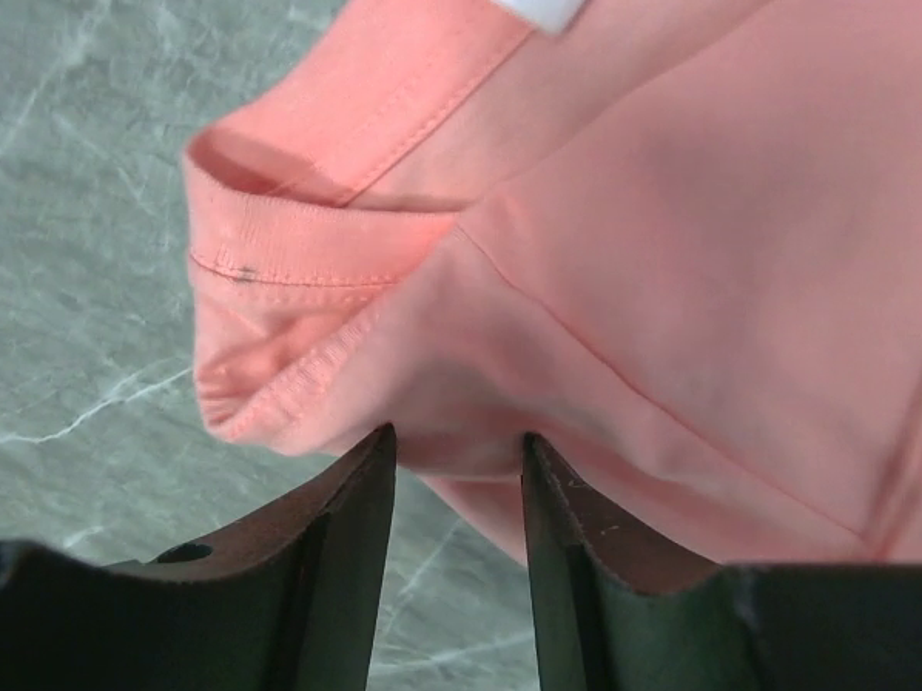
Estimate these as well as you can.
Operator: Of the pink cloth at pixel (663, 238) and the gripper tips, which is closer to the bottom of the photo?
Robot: The gripper tips
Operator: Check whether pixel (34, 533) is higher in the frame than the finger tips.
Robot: No
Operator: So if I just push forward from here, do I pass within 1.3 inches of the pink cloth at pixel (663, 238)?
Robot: No
